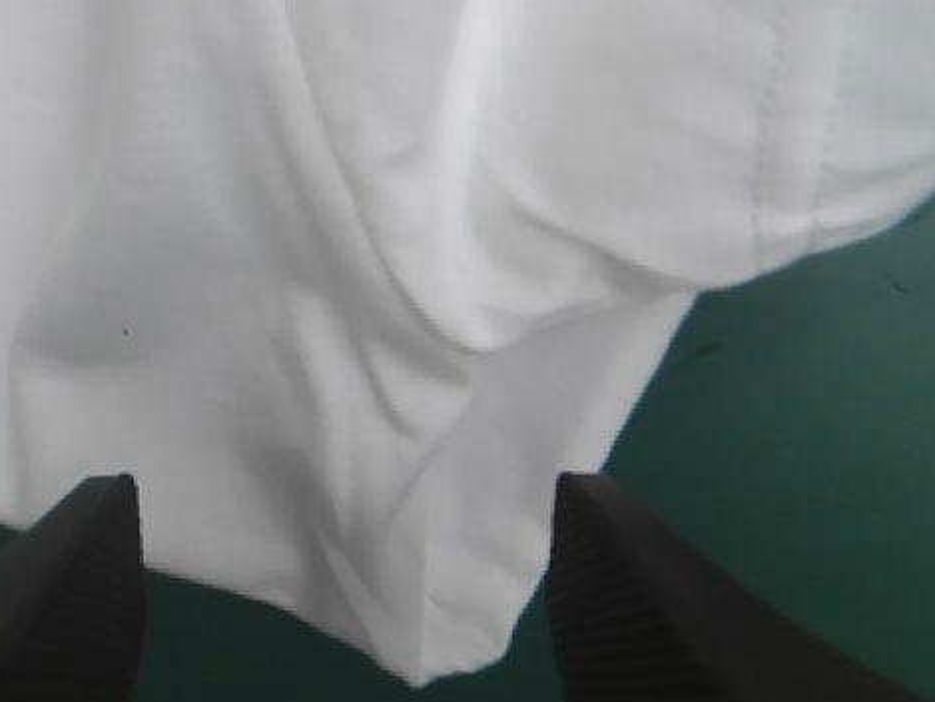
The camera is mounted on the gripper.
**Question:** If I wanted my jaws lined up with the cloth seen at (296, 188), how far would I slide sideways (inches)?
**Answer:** 0.2in left.

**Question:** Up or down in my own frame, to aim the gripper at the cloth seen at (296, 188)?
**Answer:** Up.

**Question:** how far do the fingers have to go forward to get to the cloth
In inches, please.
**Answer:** 0.6in.

